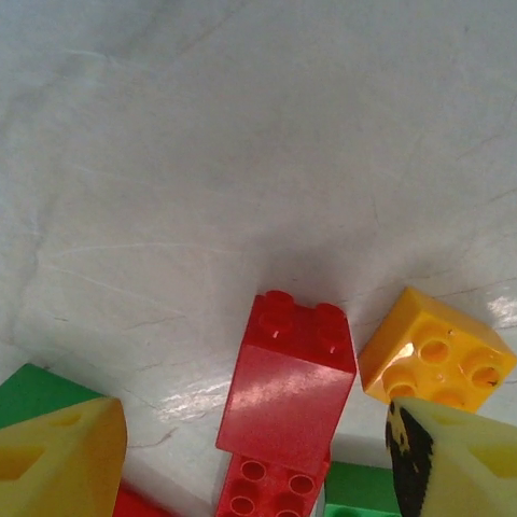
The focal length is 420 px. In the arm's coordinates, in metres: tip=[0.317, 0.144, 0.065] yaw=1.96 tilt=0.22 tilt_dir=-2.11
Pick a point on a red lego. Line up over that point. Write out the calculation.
Red lego: pixel (294, 372)
Spot straight below the gripper: (265, 367)
Gap right in the image ≈ 0.008 m
Gap up in the image ≈ -0.001 m
Image right, in the arm's axes = (cos(yaw), sin(yaw)) = (cos(1.96), sin(1.96)) = (-0.379, 0.925)
Image up, in the arm's axes = (-sin(yaw), cos(yaw)) = (-0.925, -0.379)
Move = gap right * image right + gap up * image up = 0.008 * (-0.379, 0.925) + (-0.001) * (-0.925, -0.379) = (-0.002, 0.008) m
New position = tip + move = (0.317, 0.144) + (-0.002, 0.008) = (0.315, 0.152) m
Length of the move = sqrt((-0.002)^2 + 0.008^2) = 0.008 m
Lined up before the move (within 0.02 m)? 0.008 < 0.02, so yes
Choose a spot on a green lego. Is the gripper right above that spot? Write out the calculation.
Green lego: pixel (33, 392)
Spot straight below the gripper: (265, 367)
Gap right in the image ≈ -0.086 m
Gap up in the image ≈ -0.027 m
Image right, in the arm's axes = (cos(yaw), sin(yaw)) = (cos(1.96), sin(1.96)) = (-0.379, 0.925)
Image up, in the arm's axes = (-sin(yaw), cos(yaw)) = (-0.925, -0.379)
Move = gap right * image right + gap up * image up = -0.086 * (-0.379, 0.925) + (-0.027) * (-0.925, -0.379) = (0.058, -0.069) m
New position = tip + move = (0.317, 0.144) + (0.058, -0.069) = (0.375, 0.075) m
Length of the move = sqrt(0.058^2 + (-0.069)^2) = 0.090 m
Lined up (within 0.02 m)? 0.090 >= 0.02, so no
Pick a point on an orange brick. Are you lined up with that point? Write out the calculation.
Orange brick: pixel (431, 352)
Spot straight below the gripper: (265, 367)
Gap right in the image ≈ 0.046 m
Gap up in the image ≈ -0.001 m
Image right, in the arm's axes = (cos(yaw), sin(yaw)) = (cos(1.96), sin(1.96)) = (-0.379, 0.925)
Image up, in the arm's axes = (-sin(yaw), cos(yaw)) = (-0.925, -0.379)
Move = gap right * image right + gap up * image up = 0.046 * (-0.379, 0.925) + (-0.001) * (-0.925, -0.379) = (-0.017, 0.043) m
New position = tip + move = (0.317, 0.144) + (-0.017, 0.043) = (0.300, 0.187) m
Length of the move = sqrt((-0.017)^2 + 0.043^2) = 0.046 m
Lined up (within 0.02 m)? 0.046 >= 0.02, so no
